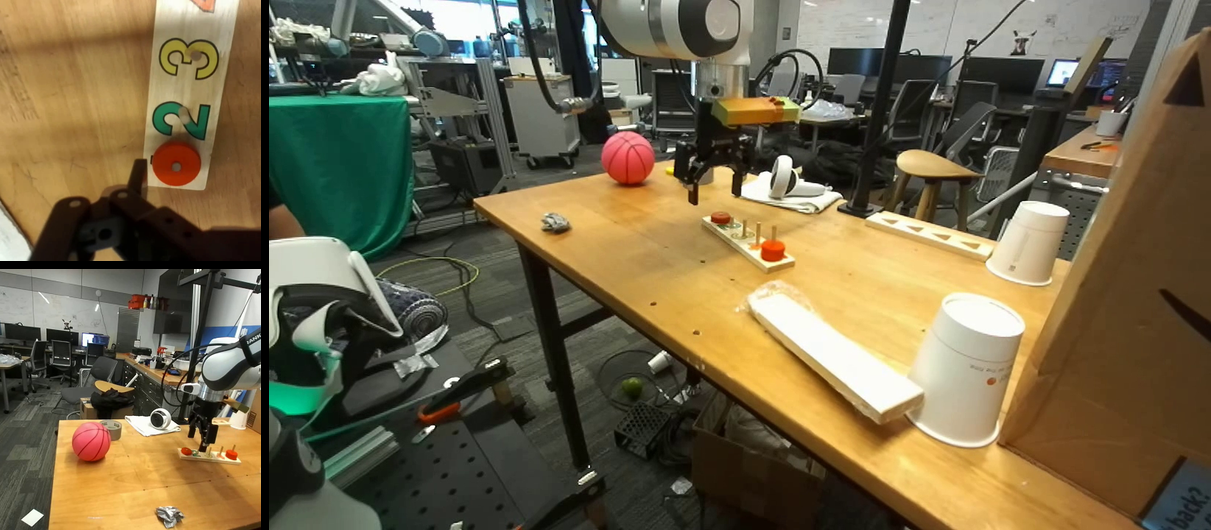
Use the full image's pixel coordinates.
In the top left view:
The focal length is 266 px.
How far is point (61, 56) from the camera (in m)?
0.193
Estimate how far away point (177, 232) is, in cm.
8.5
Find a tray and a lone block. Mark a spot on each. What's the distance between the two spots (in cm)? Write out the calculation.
Tray: at (185, 90), depth ≈ 20.1 cm
Lone block: at (177, 154), depth ≈ 20.0 cm
Gap across the image ≈ 4.9 cm
Depth gap = 20.1 - 20.0 = 0.1 cm
Distance = sqrt(gap across the image^2 + depth gap^2) = sqrt(4.9^2 + 0.1^2) = 4.9 cm
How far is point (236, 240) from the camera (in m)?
0.090
